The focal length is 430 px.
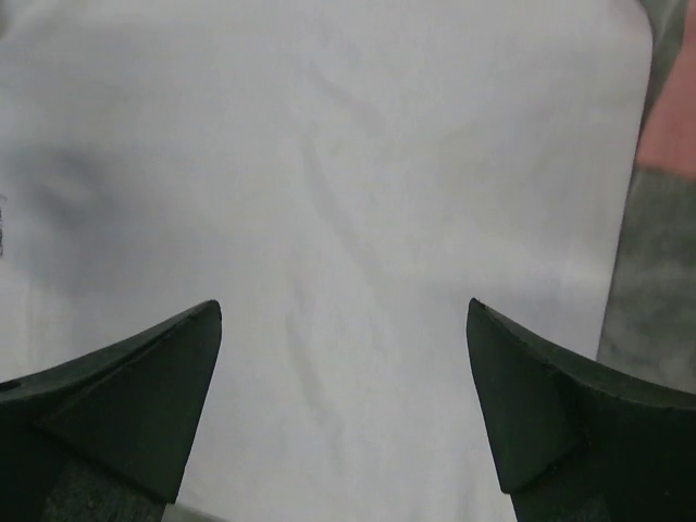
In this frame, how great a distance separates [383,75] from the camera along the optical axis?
28.6 cm

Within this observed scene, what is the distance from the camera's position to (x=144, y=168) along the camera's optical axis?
0.36m

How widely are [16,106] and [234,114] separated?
24.1 centimetres

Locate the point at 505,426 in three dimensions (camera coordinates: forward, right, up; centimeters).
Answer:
(10.8, 3.8, -4.3)

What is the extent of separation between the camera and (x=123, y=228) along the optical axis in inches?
14.73

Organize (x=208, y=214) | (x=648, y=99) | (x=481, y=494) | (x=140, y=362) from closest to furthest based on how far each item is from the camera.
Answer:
(x=140, y=362)
(x=648, y=99)
(x=481, y=494)
(x=208, y=214)

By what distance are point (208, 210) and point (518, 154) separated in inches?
9.24

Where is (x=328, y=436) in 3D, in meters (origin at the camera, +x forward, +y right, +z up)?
(0.331, -0.022, -0.138)

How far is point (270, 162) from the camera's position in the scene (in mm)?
320

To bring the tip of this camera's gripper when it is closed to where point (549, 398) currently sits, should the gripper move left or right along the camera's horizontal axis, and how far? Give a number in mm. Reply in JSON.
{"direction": "right", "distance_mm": 43}

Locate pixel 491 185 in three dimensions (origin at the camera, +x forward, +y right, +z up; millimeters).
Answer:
(272, 85, 47)

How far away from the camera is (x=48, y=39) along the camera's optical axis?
37.7 centimetres

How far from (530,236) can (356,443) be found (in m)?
0.20

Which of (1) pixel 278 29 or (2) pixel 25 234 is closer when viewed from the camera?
(1) pixel 278 29

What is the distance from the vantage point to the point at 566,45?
0.25 metres

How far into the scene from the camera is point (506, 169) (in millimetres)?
268

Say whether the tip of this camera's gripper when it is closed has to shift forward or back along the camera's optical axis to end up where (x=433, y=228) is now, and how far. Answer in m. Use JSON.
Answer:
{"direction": "forward", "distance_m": 0.137}

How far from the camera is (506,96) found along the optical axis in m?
0.26

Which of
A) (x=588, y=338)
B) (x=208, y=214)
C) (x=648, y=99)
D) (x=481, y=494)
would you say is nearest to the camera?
(x=648, y=99)

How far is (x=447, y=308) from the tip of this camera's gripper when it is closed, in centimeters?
15.6

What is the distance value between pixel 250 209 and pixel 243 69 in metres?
0.10

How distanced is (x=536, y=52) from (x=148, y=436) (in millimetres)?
276

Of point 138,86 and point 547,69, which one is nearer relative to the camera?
point 547,69

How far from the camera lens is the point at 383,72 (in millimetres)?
285

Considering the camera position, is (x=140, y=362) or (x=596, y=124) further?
(x=596, y=124)

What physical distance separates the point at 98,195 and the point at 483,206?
1.084 feet

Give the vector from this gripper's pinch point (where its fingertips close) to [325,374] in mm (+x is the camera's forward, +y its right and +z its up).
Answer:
(176, -18, -70)
